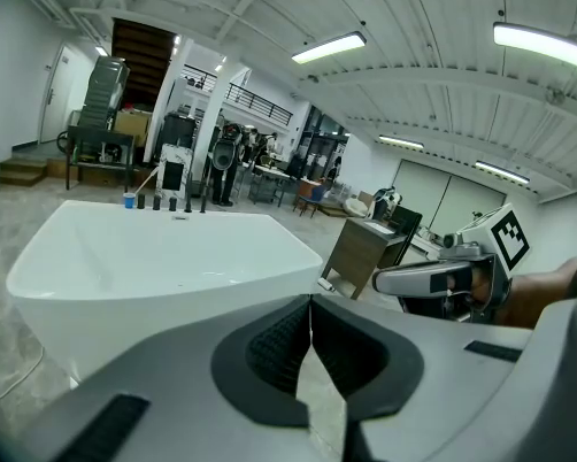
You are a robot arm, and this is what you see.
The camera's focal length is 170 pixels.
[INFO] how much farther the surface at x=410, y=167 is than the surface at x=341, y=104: 2.2 ft.
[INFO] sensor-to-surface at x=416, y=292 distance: 0.5 ft.
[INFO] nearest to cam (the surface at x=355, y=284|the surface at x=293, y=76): The surface at x=355, y=284.
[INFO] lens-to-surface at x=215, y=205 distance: 9.3 ft.
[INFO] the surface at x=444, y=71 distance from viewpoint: 3.5 ft.
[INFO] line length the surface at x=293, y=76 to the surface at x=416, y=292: 13.7 ft.
